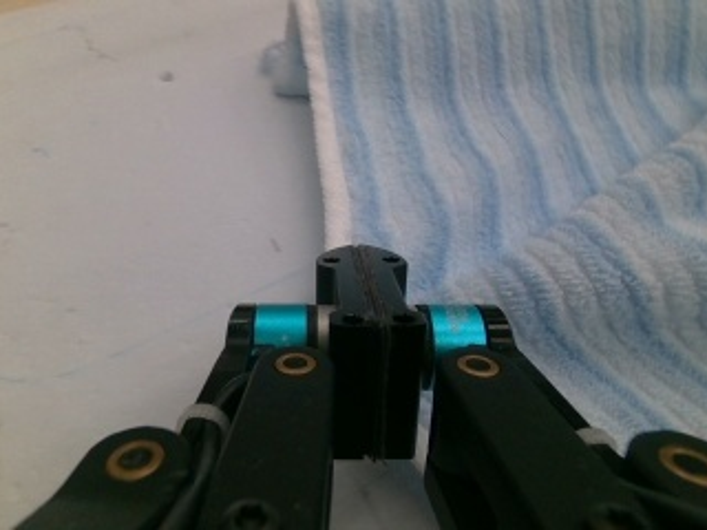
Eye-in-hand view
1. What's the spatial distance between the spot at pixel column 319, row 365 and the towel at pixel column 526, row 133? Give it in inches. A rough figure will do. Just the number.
5
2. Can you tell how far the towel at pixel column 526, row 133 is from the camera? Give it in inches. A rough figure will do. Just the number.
7
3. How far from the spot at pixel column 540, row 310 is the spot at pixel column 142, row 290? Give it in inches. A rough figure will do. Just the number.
4
